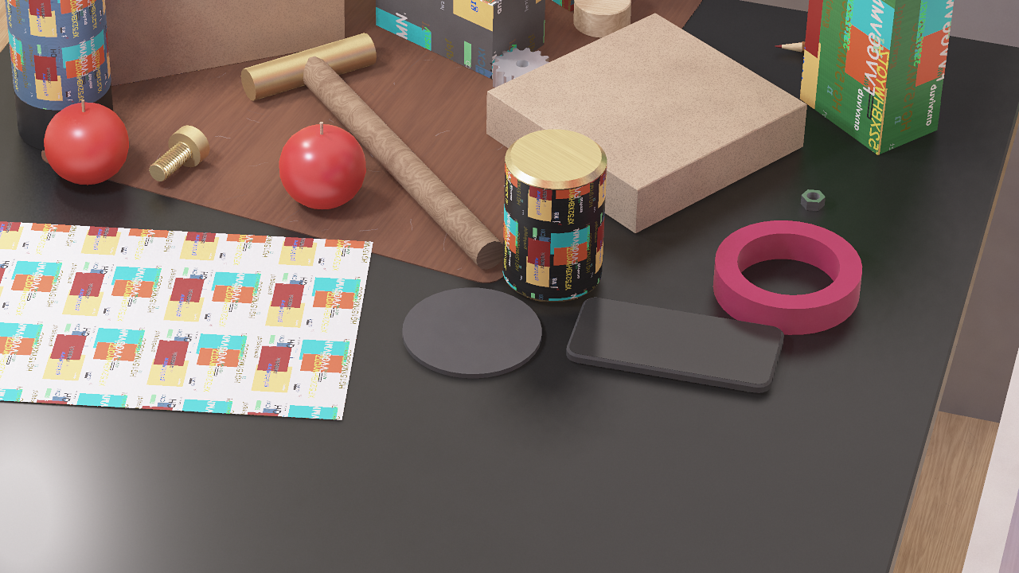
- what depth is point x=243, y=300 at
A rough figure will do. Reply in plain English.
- The camera is 2.2 m from point x=243, y=300.
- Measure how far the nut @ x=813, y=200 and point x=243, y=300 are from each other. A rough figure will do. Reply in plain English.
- I get 0.4 m.
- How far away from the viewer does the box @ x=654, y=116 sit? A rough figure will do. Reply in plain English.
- It's about 2.3 m away.
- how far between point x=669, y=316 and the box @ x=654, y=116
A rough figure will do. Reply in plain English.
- Around 0.2 m, point to point.
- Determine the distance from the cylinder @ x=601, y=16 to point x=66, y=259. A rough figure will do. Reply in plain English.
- Just about 0.5 m.
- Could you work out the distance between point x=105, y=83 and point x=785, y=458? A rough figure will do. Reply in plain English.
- approx 0.6 m
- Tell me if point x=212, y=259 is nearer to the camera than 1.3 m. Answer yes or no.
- No.
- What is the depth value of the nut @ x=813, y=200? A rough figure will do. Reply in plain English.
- Roughly 2.3 m from the viewpoint.
